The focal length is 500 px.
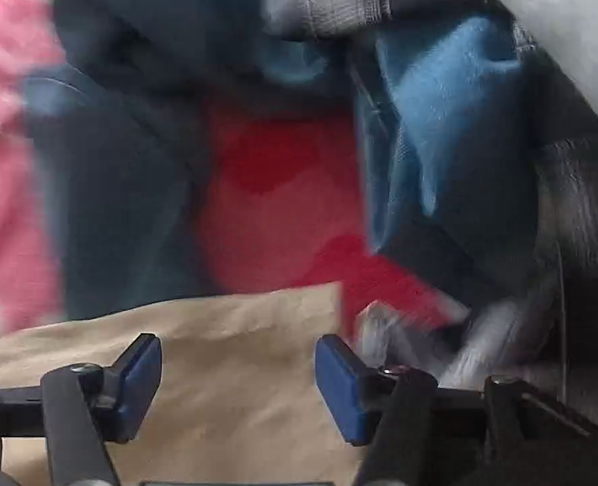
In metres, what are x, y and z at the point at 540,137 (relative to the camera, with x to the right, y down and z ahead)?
(0.066, -0.029, 0.123)

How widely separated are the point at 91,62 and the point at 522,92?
0.630ft

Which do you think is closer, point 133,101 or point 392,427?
point 392,427

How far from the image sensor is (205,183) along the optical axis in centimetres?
22.5

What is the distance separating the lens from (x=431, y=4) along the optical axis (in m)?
0.144

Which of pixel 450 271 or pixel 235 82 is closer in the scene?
pixel 450 271

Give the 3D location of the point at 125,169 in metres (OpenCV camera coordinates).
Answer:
(-0.075, -0.033, 0.208)

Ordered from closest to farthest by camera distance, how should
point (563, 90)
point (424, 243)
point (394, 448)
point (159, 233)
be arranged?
point (394, 448) → point (563, 90) → point (424, 243) → point (159, 233)

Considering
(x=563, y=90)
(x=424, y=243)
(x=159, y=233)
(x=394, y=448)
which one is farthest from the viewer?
(x=159, y=233)

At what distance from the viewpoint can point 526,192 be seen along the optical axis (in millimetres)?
128

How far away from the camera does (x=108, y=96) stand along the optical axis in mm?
216

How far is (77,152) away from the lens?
0.210 metres

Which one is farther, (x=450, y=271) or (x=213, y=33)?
(x=213, y=33)

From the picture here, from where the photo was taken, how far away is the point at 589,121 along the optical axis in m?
0.109

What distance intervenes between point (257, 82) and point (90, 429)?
0.179m

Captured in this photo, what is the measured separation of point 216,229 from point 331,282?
0.189 feet

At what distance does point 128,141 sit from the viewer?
0.211 meters

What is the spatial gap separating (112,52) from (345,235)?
0.460 feet

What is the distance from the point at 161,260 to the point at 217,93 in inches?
3.26

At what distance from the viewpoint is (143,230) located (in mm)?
207

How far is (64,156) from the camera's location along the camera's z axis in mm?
210

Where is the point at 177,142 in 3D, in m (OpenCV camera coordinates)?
(-0.054, -0.046, 0.219)
